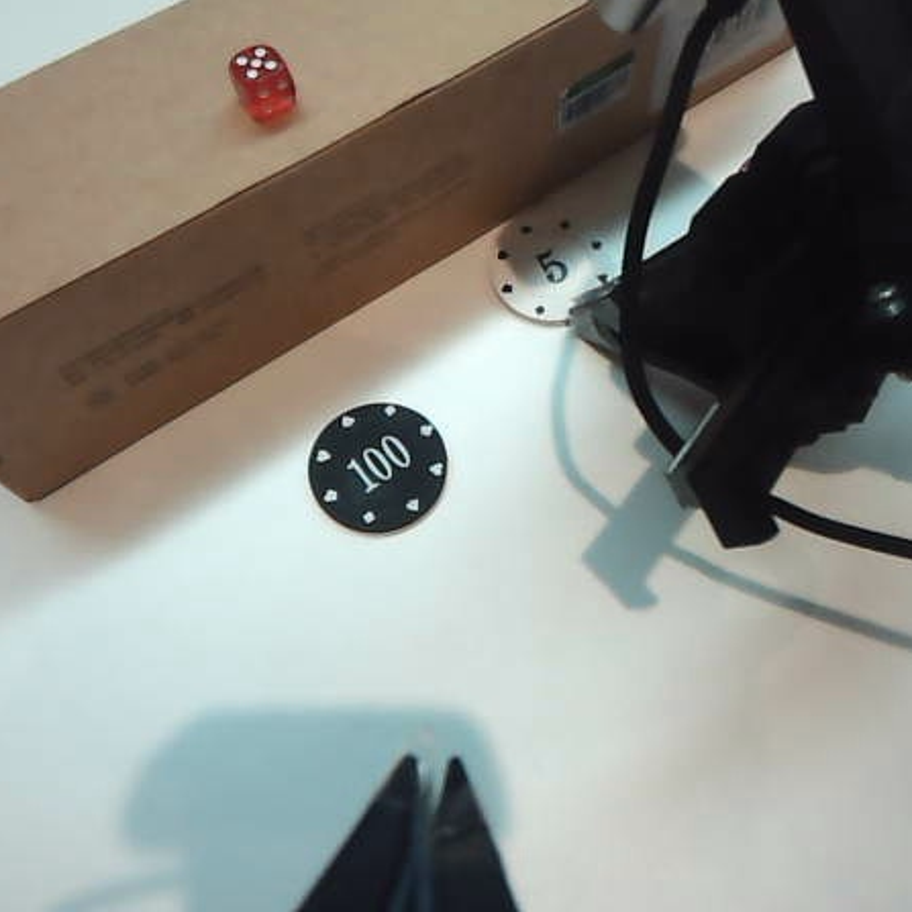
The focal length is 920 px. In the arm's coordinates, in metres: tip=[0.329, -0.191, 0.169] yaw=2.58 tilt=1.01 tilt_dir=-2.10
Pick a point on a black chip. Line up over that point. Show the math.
Black chip: pixel (380, 453)
Going straight down, the gripper lands at: (494, 876)
Error right in the image ~ -0.035 m
Error up in the image ~ 0.104 m
Image right, in the arm's axes = (cos(yaw), sin(yaw)) = (cos(2.58), sin(2.58)) = (-0.846, 0.533)
Image up, in the arm's axes = (-sin(yaw), cos(yaw)) = (-0.533, -0.846)
Move = error right * image right + error up * image up = -0.035 * (-0.846, 0.533) + 0.104 * (-0.533, -0.846) = (-0.026, -0.107) m
New position = tip + move = (0.329, -0.191) + (-0.026, -0.107) = (0.303, -0.298) m
Distance to move = sqrt((-0.026)**2 + (-0.107)**2) = 0.110 m
Lined up to begin with (within 0.02 m)? 0.110 >= 0.02, so no
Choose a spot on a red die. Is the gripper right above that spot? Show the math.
Red die: pixel (262, 76)
Going straight down, the gripper lands at: (494, 876)
Error right in the image ~ -0.055 m
Error up in the image ~ 0.162 m
Image right, in the arm's axes = (cos(yaw), sin(yaw)) = (cos(2.58), sin(2.58)) = (-0.846, 0.533)
Image up, in the arm's axes = (-sin(yaw), cos(yaw)) = (-0.533, -0.846)
Move = error right * image right + error up * image up = -0.055 * (-0.846, 0.533) + 0.162 * (-0.533, -0.846) = (-0.040, -0.166) m
New position = tip + move = (0.329, -0.191) + (-0.040, -0.166) = (0.289, -0.357) m
Distance to move = sqrt((-0.040)**2 + (-0.166)**2) = 0.171 m
Lined up (within 0.02 m)? 0.171 >= 0.02, so no
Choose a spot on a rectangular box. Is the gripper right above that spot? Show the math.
Rectangular box: pixel (88, 247)
Going straight down, the gripper lands at: (494, 876)
Error right in the image ~ -0.090 m
Error up in the image ~ 0.121 m
Image right, in the arm's axes = (cos(yaw), sin(yaw)) = (cos(2.58), sin(2.58)) = (-0.846, 0.533)
Image up, in the arm's axes = (-sin(yaw), cos(yaw)) = (-0.533, -0.846)
Move = error right * image right + error up * image up = -0.090 * (-0.846, 0.533) + 0.121 * (-0.533, -0.846) = (0.012, -0.150) m
New position = tip + move = (0.329, -0.191) + (0.012, -0.150) = (0.341, -0.341) m
Distance to move = sqrt(0.012**2 + (-0.150)**2) = 0.150 m
Lined up (within 0.02 m)? 0.150 >= 0.02, so no
